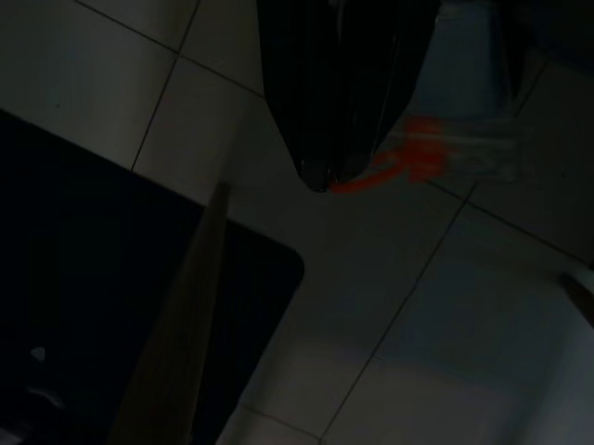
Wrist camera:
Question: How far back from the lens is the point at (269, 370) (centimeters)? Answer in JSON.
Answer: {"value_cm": 78.4}

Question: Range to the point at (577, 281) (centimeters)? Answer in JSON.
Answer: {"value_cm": 69.8}

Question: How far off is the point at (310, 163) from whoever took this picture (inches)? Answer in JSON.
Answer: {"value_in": 3.5}

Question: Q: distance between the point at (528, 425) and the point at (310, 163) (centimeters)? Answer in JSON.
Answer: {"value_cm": 99.0}

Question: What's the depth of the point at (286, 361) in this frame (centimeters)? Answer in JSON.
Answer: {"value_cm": 77.8}

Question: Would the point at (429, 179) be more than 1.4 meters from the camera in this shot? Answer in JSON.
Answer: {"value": false}

